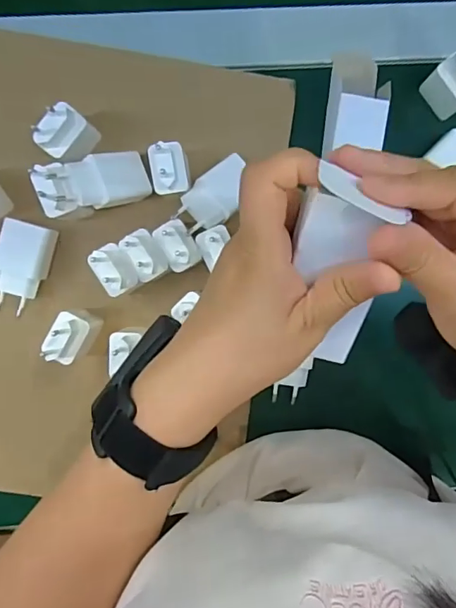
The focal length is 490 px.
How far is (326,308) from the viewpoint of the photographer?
212 mm

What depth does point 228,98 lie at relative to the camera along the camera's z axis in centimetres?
47.4

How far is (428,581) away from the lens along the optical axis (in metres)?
0.18

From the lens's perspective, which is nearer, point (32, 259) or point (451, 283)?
point (451, 283)

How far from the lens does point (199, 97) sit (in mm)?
471

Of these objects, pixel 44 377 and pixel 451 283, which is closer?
pixel 451 283

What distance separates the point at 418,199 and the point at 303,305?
0.213 feet

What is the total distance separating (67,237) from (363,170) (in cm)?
31.2

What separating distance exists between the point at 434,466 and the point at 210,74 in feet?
1.42

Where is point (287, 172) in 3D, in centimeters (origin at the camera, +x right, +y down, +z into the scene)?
(2.5, -5.5, 20.3)

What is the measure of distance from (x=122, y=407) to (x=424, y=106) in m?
0.38

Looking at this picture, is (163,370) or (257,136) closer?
(163,370)

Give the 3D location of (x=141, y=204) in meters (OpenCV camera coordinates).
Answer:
(-0.078, -0.092, 0.459)

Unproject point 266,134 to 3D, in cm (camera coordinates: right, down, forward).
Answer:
(3.9, -16.9, 48.7)

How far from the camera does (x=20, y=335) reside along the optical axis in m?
0.46

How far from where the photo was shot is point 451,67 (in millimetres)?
383

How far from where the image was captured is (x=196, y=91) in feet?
1.54

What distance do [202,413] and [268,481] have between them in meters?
0.14

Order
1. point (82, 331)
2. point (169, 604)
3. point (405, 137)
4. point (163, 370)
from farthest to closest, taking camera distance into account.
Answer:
point (405, 137) → point (82, 331) → point (163, 370) → point (169, 604)

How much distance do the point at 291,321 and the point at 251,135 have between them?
32.6 cm

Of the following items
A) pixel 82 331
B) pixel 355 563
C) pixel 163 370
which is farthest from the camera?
pixel 82 331

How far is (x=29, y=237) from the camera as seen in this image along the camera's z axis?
42.0 centimetres

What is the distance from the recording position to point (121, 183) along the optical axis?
0.41 metres
